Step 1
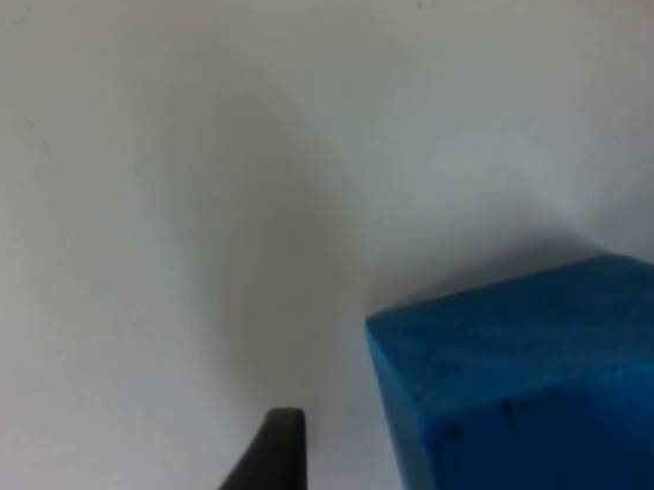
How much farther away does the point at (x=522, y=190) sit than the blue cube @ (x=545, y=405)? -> 0.046 metres
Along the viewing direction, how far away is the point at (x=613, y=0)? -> 0.128 metres
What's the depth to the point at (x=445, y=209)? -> 0.130 metres
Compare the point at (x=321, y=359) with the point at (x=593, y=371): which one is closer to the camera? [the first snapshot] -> the point at (x=593, y=371)
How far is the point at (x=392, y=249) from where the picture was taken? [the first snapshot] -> 0.130 metres
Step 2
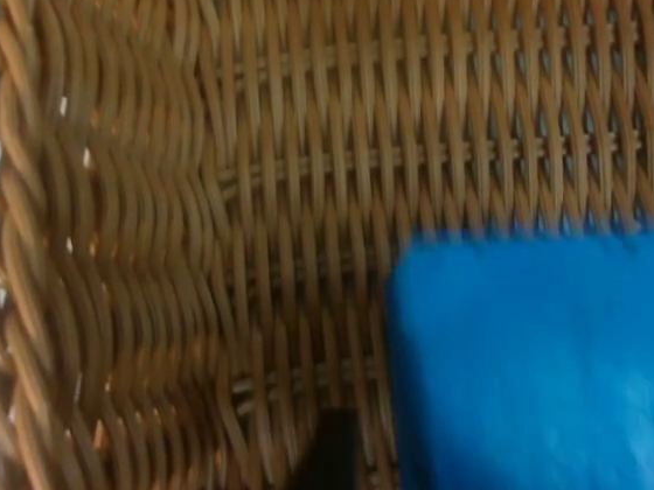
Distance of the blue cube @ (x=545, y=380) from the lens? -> 0.100 metres
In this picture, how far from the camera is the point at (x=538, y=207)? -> 0.158 metres
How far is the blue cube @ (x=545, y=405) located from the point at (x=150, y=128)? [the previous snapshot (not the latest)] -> 0.079 metres
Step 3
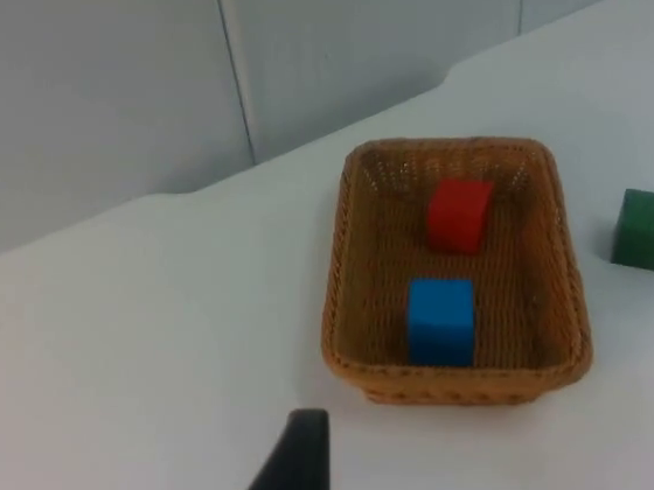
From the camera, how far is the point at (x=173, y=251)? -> 0.712 metres
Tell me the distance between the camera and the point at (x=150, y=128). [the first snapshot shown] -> 0.123 metres
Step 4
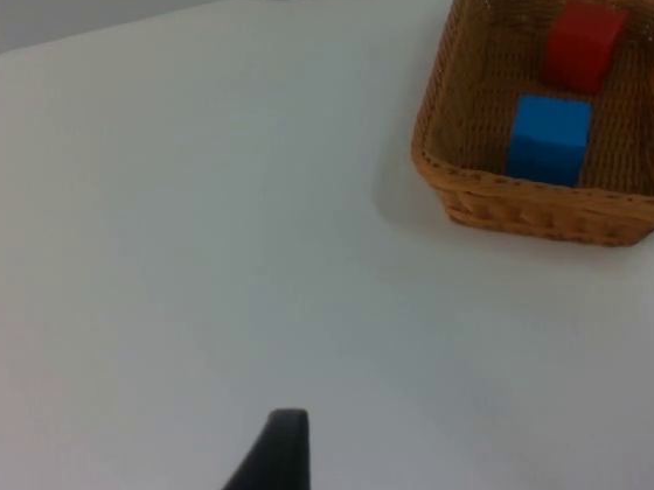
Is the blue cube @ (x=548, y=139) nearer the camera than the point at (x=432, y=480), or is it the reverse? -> the point at (x=432, y=480)
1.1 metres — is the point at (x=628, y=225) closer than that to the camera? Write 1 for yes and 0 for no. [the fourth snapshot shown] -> 1
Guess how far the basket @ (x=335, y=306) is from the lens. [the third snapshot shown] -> 0.558 metres
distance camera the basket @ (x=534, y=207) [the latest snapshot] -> 0.471 metres
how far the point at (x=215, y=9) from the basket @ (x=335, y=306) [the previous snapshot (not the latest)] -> 0.330 metres
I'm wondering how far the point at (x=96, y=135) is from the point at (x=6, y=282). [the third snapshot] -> 0.167 metres
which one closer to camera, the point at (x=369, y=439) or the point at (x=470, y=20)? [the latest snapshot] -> the point at (x=369, y=439)
